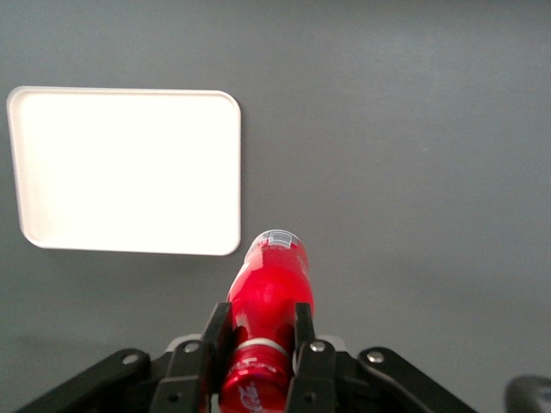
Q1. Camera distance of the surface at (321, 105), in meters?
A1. 0.529m, roughly.

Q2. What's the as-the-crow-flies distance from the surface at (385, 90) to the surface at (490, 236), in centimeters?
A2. 30.2cm

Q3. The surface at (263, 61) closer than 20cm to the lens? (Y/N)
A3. N.

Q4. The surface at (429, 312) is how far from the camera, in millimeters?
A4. 582mm or so.

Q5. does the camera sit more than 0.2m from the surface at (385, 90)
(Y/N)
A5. Y.

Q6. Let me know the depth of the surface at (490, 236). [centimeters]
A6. It's 55.6cm away.

